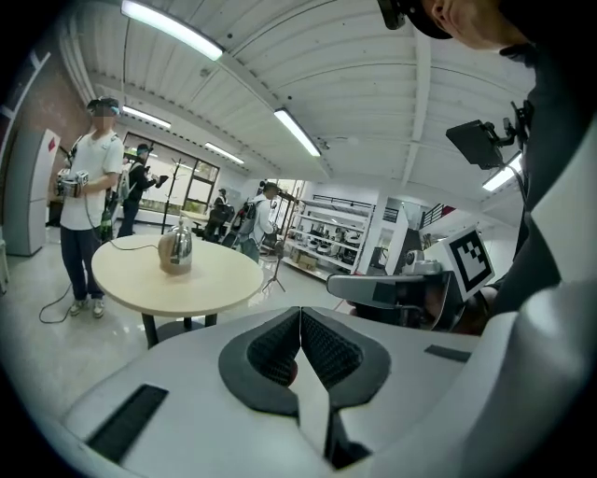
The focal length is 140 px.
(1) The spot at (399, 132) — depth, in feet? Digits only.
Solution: 5.2
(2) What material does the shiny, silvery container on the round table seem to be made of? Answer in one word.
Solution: Metal
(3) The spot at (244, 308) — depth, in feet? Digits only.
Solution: 5.2
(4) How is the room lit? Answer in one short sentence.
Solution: The room is brightly lit by long ceiling lights, with some daylight from the windows.
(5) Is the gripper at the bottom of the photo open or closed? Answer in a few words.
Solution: Closed, with tips touching
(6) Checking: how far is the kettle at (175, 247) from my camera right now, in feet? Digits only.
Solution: 1.7
